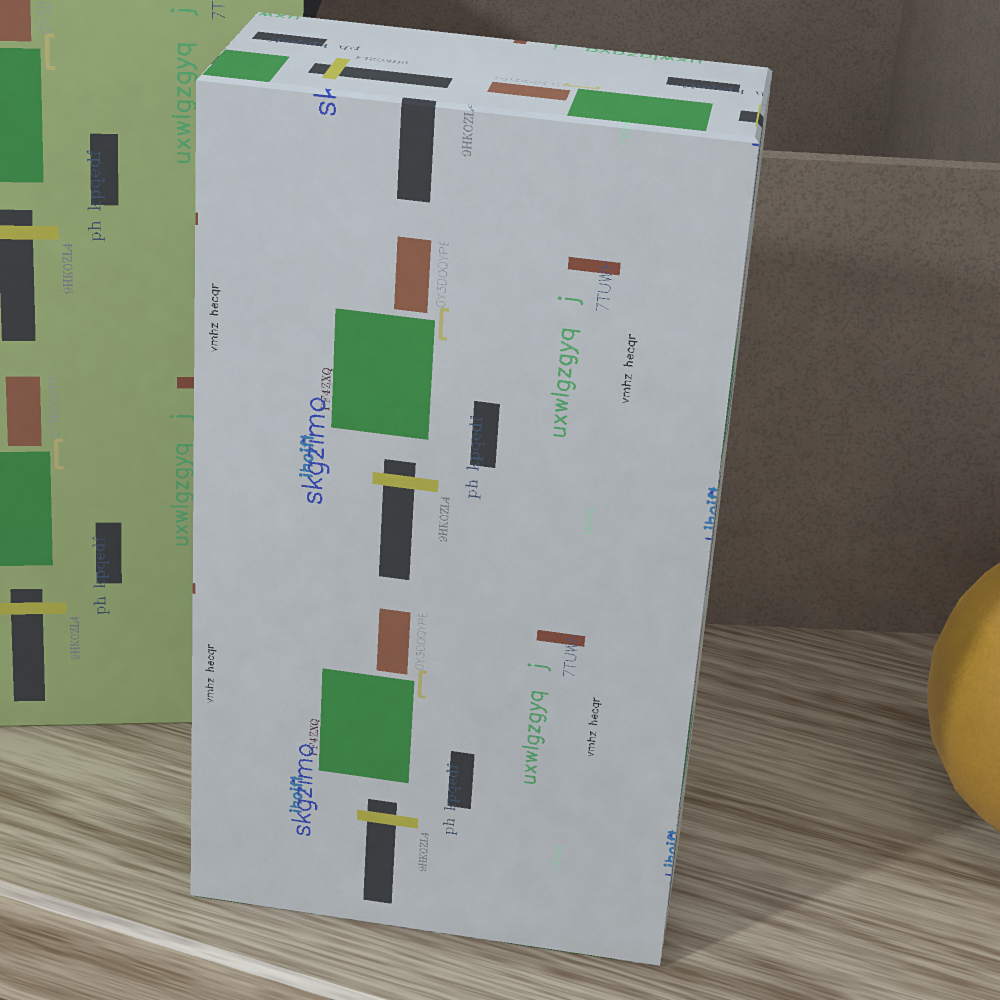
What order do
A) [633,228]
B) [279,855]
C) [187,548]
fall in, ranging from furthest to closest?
[187,548] → [279,855] → [633,228]

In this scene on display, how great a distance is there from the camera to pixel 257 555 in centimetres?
43.8

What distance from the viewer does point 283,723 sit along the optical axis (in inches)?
17.87

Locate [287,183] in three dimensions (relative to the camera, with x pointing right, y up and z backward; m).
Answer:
(-0.036, 0.053, -0.404)

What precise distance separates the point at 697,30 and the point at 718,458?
434 mm

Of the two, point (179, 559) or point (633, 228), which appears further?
point (179, 559)

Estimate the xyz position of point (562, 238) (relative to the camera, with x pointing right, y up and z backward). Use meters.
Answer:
(0.010, 0.044, -0.401)

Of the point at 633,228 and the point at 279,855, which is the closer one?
the point at 633,228

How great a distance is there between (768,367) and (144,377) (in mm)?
149

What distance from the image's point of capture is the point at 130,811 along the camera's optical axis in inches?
19.73

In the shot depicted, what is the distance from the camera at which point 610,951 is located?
0.466 m

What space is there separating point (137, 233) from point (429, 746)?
0.388 feet

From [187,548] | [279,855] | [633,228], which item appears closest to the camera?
[633,228]

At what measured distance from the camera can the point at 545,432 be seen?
41.8 centimetres

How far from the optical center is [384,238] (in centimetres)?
40.6

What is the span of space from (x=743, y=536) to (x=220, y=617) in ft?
0.561

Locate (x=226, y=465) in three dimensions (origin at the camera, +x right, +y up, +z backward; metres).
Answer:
(-0.049, 0.006, -0.431)

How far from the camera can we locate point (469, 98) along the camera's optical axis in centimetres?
39.7

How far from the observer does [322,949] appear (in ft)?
1.525

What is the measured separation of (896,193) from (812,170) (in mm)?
20

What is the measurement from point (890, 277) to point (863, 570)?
0.076 meters

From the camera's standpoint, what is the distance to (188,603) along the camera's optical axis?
0.517 m
